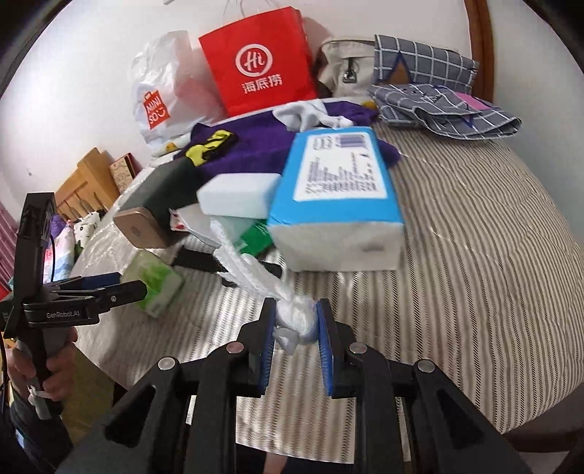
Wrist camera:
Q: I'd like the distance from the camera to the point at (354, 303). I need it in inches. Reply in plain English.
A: From where the picture was taken, the point at (354, 303) is about 6.4 in away.
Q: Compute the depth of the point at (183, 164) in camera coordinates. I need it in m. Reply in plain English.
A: From the viewpoint of this photo, the point at (183, 164) is 0.270 m away.
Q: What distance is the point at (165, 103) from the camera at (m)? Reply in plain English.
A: The point at (165, 103) is at a depth of 0.404 m.
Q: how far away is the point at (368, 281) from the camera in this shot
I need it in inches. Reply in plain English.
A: The range from the camera to the point at (368, 281) is 6.7 in.
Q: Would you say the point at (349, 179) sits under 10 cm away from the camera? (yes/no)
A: No.
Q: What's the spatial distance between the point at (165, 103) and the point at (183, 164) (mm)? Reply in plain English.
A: The distance of the point at (165, 103) from the point at (183, 164) is about 323 mm.
